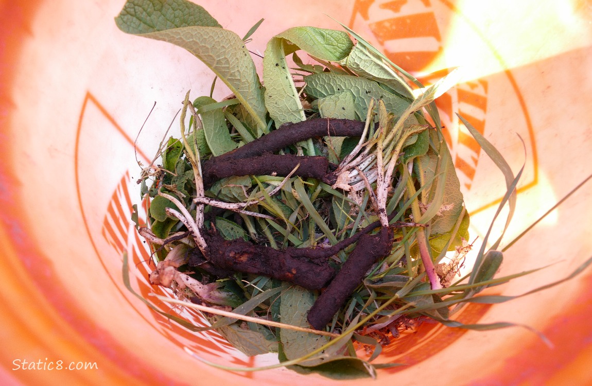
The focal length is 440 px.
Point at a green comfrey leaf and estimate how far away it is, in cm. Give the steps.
Position in the image: (358, 91)
Edge pixels: (304, 78), (417, 119)
Apparent span = √((417 − 304)² + (119 − 78)²) = 120 px
Real span ≈ 9.2 cm
Depth = focal length × real span / apparent span = 440 × 9.2 / 120 = 33.7 cm
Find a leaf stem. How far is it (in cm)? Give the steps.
Position in the image: (423, 243)
Edge pixels: (407, 178), (435, 288)
Apparent span = √((435 − 407)² + (288 − 178)²) = 114 px
Real span ≈ 7.7 cm
Depth = focal length × real span / apparent span = 440 × 7.7 / 114 = 29.7 cm
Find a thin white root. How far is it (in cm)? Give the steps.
Position in the image: (190, 228)
Edge pixels: (172, 208), (207, 255)
Apparent span = √((207 − 172)² + (255 − 208)²) = 59 px
Real span ≈ 4.0 cm
Depth = focal length × real span / apparent span = 440 × 4.0 / 59 = 29.8 cm
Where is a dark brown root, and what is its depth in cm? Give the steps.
Position in the image: (281, 163)
Edge pixels: (204, 173), (363, 130)
Apparent span = √((363 − 204)² + (173 − 130)²) = 165 px
Real span ≈ 11.7 cm
Depth = focal length × real span / apparent span = 440 × 11.7 / 165 = 31.2 cm
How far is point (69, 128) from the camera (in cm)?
31.0
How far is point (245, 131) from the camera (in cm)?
34.1
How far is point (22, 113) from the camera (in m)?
0.29
